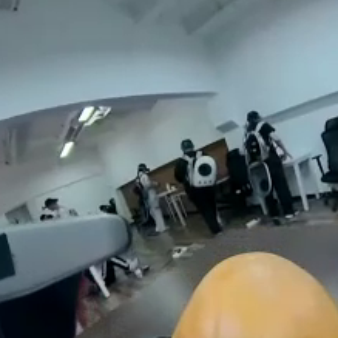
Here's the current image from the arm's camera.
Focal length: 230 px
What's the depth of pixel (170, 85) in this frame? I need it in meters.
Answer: Estimated at 3.670 meters.
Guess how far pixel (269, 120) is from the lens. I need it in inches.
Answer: Its depth is about 147.4 inches.
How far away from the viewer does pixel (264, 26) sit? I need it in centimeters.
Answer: Approximately 338.8 centimeters.
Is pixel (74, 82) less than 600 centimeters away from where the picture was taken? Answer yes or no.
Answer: yes
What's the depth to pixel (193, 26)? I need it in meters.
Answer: Roughly 3.967 meters.
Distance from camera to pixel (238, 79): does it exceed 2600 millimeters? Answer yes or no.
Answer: yes
